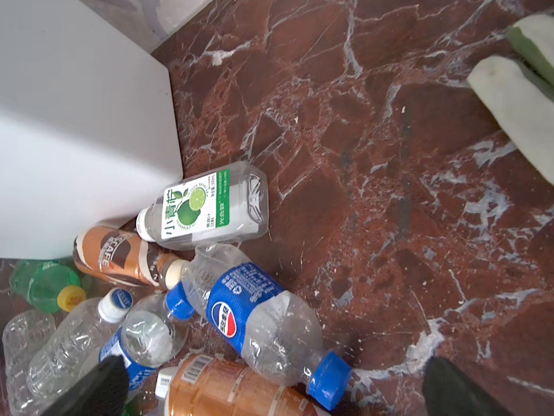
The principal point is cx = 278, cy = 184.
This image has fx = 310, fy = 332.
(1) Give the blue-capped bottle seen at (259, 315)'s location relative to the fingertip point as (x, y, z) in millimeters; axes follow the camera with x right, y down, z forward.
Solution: -7, 33, 131
